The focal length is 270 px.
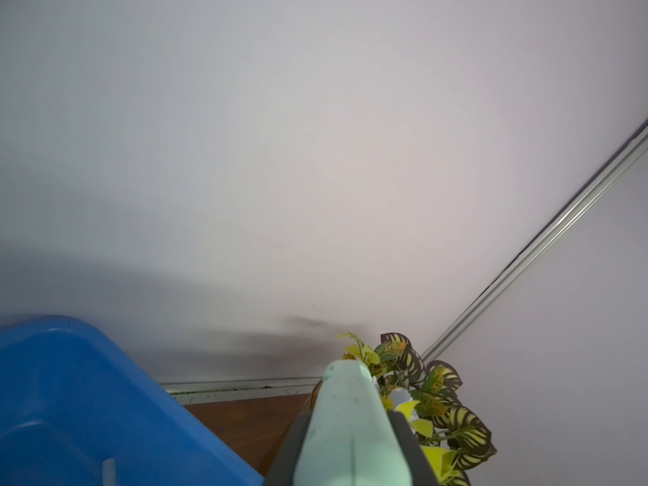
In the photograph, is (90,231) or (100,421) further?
(100,421)

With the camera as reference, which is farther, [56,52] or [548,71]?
[548,71]

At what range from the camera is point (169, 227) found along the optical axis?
29.7cm

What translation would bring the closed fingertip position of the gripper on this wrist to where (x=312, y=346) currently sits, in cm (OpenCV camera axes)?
(-2.8, 13.8, 44.3)

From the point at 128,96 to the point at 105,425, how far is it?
1.060ft

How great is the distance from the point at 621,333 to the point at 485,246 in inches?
13.07

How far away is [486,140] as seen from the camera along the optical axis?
1.308ft

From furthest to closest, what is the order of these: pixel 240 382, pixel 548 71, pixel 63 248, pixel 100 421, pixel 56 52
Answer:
pixel 240 382, pixel 548 71, pixel 100 421, pixel 63 248, pixel 56 52

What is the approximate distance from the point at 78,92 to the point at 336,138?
21.2cm

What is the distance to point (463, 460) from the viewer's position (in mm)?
321

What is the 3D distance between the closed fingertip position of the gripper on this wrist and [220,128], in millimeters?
252

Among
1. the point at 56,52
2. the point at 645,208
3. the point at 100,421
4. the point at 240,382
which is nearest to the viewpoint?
the point at 56,52

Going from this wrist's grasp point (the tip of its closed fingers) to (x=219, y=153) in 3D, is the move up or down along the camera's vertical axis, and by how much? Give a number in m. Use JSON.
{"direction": "up", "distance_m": 0.136}

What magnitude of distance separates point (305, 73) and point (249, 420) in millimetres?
482

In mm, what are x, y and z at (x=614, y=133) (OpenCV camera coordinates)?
(590, -209, 531)

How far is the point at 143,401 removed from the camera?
0.29 meters

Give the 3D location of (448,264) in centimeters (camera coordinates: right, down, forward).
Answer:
(26.6, 4.5, 55.9)

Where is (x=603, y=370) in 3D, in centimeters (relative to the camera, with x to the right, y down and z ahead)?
(60.7, 25.6, 53.1)

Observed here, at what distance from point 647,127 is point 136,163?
3.081ft

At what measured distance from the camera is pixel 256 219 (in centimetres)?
32.8

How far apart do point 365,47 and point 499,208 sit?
40.6 centimetres

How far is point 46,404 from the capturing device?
310mm

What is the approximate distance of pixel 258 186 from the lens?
0.31 meters

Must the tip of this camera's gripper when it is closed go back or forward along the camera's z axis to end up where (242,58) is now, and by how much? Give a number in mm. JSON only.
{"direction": "forward", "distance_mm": 152}

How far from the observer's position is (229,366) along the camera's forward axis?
18.53 inches

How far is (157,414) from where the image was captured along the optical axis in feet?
0.94

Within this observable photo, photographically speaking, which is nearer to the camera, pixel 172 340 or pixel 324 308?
pixel 172 340
